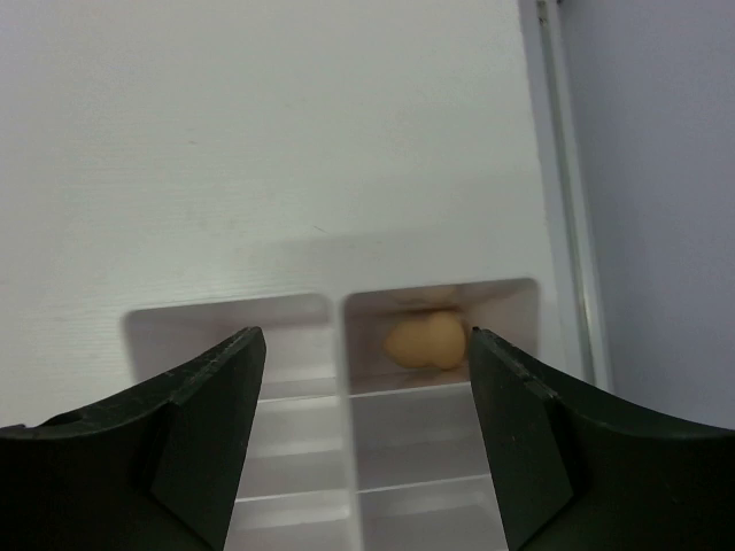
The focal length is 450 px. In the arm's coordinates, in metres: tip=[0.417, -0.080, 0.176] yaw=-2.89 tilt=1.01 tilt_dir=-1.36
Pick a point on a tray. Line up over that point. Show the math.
Tray: at (301, 396)
Where the gripper would land: (353, 341)
Offset right in the image: about -0.036 m
Offset up in the image: about -0.037 m
Image right, in the arm's axes = (cos(yaw), sin(yaw)) = (cos(-2.89), sin(-2.89)) = (-0.969, -0.249)
Image up, in the arm's axes = (-sin(yaw), cos(yaw)) = (0.249, -0.969)
Move = offset right * image right + offset up * image up = -0.036 * (-0.969, -0.249) + (-0.037) * (0.249, -0.969) = (0.026, 0.045) m
New position = tip + move = (0.417, -0.080) + (0.026, 0.045) = (0.443, -0.035) m
Length of the move = sqrt(0.026^2 + 0.045^2) = 0.052 m
Lined up to begin with (within 0.02 m)? 0.052 >= 0.02, so no
